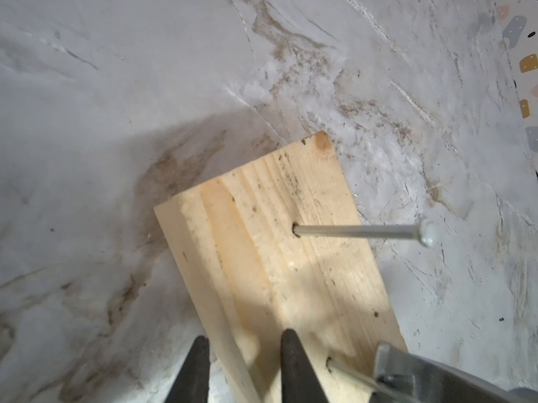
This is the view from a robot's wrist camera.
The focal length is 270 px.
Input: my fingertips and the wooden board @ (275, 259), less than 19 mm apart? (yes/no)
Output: no
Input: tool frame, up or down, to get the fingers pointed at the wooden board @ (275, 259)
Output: up
